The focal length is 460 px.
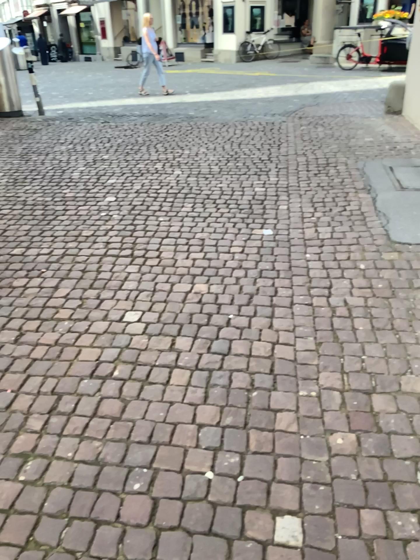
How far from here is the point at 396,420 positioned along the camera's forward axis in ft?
6.06

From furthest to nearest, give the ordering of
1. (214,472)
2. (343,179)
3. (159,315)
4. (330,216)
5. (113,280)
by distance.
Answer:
(343,179) > (330,216) > (113,280) > (159,315) > (214,472)

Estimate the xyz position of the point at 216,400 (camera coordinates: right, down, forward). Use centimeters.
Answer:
(3, 55, 201)

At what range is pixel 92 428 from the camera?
1.91m

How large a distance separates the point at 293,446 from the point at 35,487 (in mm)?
970

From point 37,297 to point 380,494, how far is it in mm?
2203

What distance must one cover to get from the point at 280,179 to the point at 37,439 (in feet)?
11.5

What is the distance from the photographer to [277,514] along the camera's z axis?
1.54m

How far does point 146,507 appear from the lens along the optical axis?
158cm

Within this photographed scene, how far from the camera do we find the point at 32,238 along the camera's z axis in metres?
3.71

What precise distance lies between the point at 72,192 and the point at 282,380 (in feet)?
10.8

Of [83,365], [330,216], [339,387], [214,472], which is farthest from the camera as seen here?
[330,216]

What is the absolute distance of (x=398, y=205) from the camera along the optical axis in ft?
12.3

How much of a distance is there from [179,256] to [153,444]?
1.67 metres

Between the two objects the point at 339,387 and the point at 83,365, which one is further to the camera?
the point at 83,365

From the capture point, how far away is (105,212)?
13.4ft

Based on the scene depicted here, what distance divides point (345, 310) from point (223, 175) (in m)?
2.65

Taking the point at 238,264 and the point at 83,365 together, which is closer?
the point at 83,365

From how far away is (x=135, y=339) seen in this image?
244 cm

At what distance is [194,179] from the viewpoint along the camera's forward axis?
4734 mm

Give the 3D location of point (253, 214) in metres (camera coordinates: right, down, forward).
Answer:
(0.38, -0.50, 3.89)

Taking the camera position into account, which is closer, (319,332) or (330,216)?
(319,332)

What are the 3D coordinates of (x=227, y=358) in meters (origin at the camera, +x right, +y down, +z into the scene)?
(0.09, 0.42, 2.25)
